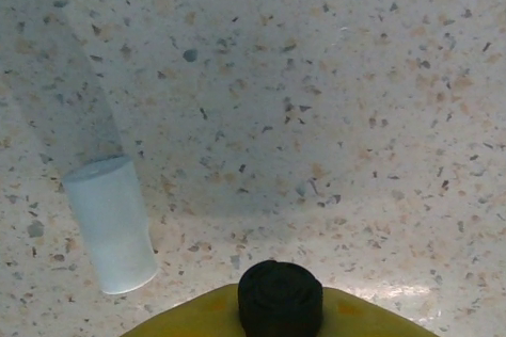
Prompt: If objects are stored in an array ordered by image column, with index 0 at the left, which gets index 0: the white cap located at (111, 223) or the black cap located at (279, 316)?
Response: the white cap

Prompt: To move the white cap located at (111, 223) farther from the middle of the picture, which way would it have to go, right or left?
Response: left

